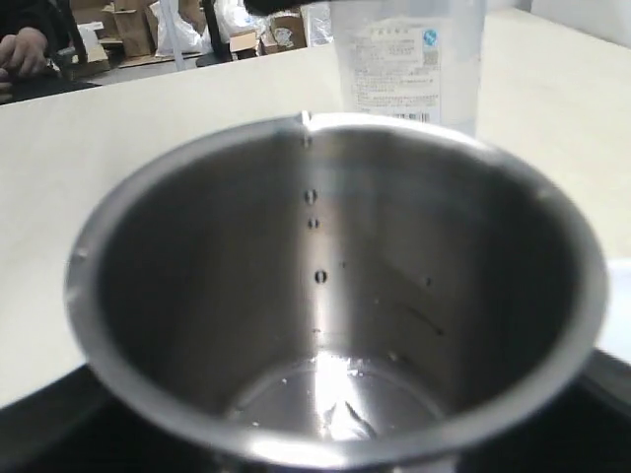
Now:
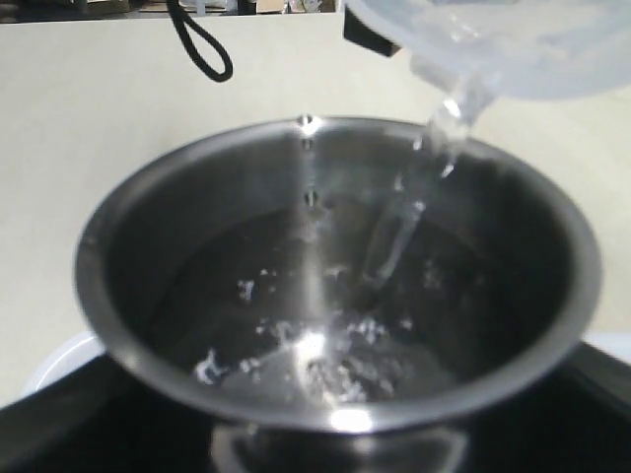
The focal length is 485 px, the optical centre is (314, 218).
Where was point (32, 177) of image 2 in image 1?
[64, 227]
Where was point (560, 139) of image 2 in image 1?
[498, 128]
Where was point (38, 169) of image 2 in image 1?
[68, 220]
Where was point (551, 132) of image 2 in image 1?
[490, 123]
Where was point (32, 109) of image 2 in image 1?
[52, 172]
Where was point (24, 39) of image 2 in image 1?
[31, 113]
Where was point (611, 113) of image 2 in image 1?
[542, 99]
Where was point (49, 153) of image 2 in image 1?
[74, 205]
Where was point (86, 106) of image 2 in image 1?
[97, 162]
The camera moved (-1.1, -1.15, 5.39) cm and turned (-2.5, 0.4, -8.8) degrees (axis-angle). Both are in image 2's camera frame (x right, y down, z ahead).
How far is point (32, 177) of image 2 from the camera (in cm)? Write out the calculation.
Same point in image 1: (64, 227)
Lens distortion: small
With the camera's turn undone = (64, 227) rotated by (2.5, -0.4, 8.8) degrees = (62, 167)
Parallax in x = 62 - 32 = 30 px
Pixels from centre = 62 - 314 = -252 px
Depth = (focal length * move right - pixels from centre * move ahead) / parallax = (485 * (-1.1) - (-252) * 5.39) / 30 = (-533.5 - (-1358.28)) / 30 = 824.78 / 30 = 27.5 cm
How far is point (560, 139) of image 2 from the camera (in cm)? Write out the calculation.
Same point in image 1: (498, 128)
Lens distortion: small
With the camera's turn undone = (498, 128) rotated by (2.5, -0.4, 8.8) degrees = (509, 136)
Parallax in x = 509 - 560 = -51 px
Pixels from centre = 509 - 314 = 195 px
Depth = (focal length * move right - pixels from centre * move ahead) / parallax = (485 * (-1.1) - 195 * 5.39) / (-51) = (-533.5 - 1051.05) / (-51) = -1584.55 / (-51) = 31.1 cm
